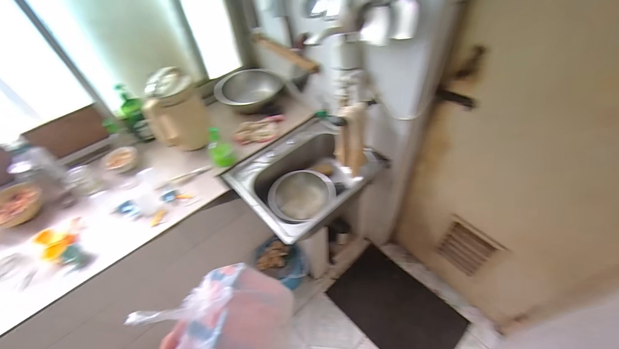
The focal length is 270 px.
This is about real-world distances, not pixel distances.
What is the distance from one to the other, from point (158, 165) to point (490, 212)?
119.3 cm

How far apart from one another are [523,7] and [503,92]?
0.691ft

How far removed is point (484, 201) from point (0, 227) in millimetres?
1557

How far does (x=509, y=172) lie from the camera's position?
2.624 feet

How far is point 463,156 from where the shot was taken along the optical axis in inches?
34.82

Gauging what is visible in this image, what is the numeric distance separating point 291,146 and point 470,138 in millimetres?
639

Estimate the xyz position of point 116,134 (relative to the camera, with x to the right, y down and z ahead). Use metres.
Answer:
(-0.733, -0.153, 1.024)

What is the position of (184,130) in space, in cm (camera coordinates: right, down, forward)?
(-47.3, -16.6, 102.2)

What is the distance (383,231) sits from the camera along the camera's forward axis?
139.0 cm

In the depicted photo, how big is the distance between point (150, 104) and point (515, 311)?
1.500 metres

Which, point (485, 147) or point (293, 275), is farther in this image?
point (293, 275)

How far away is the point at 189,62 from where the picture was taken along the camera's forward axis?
1157mm

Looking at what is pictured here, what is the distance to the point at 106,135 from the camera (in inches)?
40.89

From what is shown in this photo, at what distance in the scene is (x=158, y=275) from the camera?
0.973m

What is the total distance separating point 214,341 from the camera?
0.298 meters

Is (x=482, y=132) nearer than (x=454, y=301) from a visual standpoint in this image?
Yes

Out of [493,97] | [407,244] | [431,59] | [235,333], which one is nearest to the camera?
[235,333]

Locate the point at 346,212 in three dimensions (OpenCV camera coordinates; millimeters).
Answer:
(160, 164, 1168)

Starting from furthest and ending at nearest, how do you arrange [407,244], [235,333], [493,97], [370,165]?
[407,244], [370,165], [493,97], [235,333]

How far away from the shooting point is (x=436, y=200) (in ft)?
3.223

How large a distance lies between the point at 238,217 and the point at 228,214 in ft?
0.137

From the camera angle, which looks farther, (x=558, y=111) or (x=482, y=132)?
(x=482, y=132)

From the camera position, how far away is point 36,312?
75.1 centimetres
